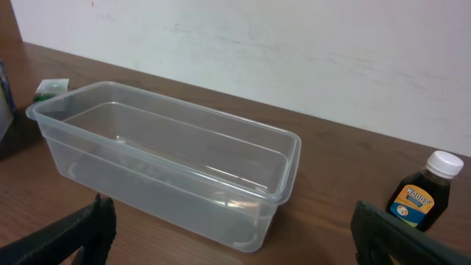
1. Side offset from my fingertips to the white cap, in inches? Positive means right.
9.4
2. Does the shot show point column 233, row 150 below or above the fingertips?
above
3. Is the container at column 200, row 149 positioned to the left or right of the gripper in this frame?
left
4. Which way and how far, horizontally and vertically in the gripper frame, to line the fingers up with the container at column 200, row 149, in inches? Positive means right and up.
-2.1, -4.3
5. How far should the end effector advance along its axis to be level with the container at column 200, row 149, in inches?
10.0
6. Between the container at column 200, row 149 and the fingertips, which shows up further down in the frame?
the fingertips
